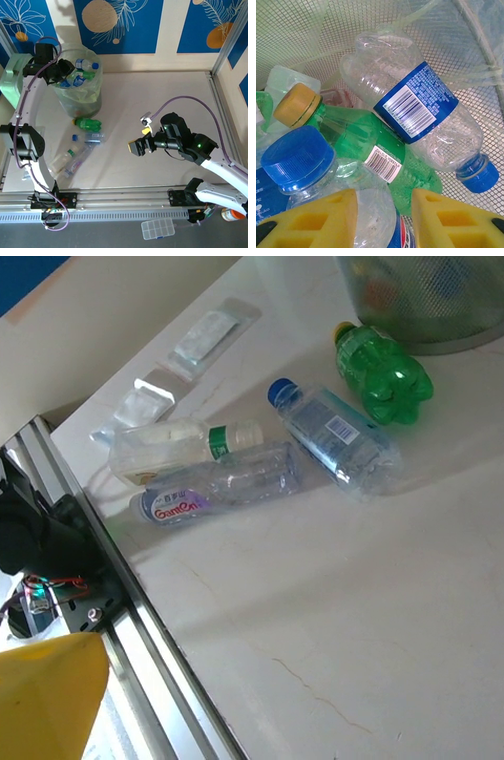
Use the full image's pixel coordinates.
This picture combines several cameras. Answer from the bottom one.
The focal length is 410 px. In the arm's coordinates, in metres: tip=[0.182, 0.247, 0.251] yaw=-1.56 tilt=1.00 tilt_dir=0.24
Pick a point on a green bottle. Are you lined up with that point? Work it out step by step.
Green bottle: pixel (384, 368)
Going straight down, the gripper lands at: (417, 707)
Offset right in the image ≈ 0.010 m (measured parallel to the ground, though from here the point appears left of the landing spot)
Offset up in the image ≈ 0.262 m
Image right, in the arm's axes = (cos(yaw), sin(yaw)) = (cos(-1.56), sin(-1.56)) = (0.011, -1.000)
Image up, in the arm's axes = (-sin(yaw), cos(yaw)) = (1.000, 0.011)
Move = offset right × image right + offset up × image up = 0.010 × (0.011, -1.000) + 0.262 × (1.000, 0.011) = (0.262, -0.007) m
Goal = tip + move = (0.182, 0.247) + (0.262, -0.007) = (0.444, 0.240) m
Distance to move = √(0.262² + (-0.007)²) = 0.262 m
Lined up (within 0.02 m)? 0.262 ≥ 0.02, so no
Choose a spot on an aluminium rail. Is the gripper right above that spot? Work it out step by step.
Aluminium rail: pixel (165, 657)
Going straight down, the gripper lands at: (417, 707)
Offset right in the image ≈ -0.226 m
Offset up in the image ≈ 0.043 m
Image right, in the arm's axes = (cos(yaw), sin(yaw)) = (cos(-1.56), sin(-1.56)) = (0.011, -1.000)
Image up, in the arm's axes = (-sin(yaw), cos(yaw)) = (1.000, 0.011)
Move = offset right × image right + offset up × image up = -0.226 × (0.011, -1.000) + 0.043 × (1.000, 0.011) = (0.041, 0.226) m
Goal = tip + move = (0.182, 0.247) + (0.041, 0.226) = (0.223, 0.473) m
Distance to move = √(0.041² + 0.226²) = 0.230 m
Lined up (within 0.02 m)? 0.230 ≥ 0.02, so no
